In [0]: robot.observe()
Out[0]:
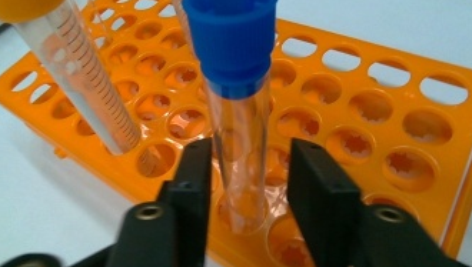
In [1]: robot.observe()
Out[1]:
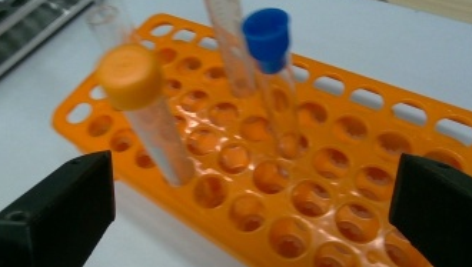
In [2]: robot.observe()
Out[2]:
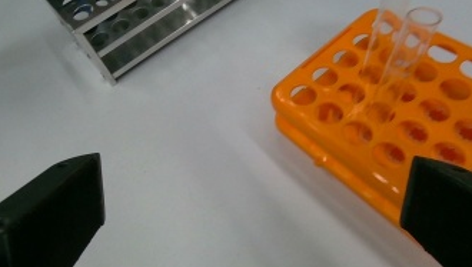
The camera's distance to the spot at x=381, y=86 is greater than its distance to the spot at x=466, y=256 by 0.128 metres.
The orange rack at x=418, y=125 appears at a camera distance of 0.197 metres.
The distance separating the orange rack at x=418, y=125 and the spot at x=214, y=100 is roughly 0.163 metres.
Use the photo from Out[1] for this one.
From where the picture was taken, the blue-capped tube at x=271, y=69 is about 0.115 metres away.
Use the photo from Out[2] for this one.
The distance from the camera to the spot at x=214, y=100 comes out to 0.288 metres.
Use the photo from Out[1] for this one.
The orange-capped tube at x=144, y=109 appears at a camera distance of 0.104 metres.
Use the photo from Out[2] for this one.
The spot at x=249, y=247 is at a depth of 0.216 metres.
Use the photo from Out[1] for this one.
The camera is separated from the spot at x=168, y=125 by 0.121 metres.
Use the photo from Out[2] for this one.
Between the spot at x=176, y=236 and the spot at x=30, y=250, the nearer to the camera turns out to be the spot at x=30, y=250.
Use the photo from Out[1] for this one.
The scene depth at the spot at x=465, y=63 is 0.238 metres.
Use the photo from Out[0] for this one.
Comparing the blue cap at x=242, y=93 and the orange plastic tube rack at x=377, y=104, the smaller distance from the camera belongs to the blue cap.
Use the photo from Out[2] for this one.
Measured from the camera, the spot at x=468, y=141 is 0.187 metres away.
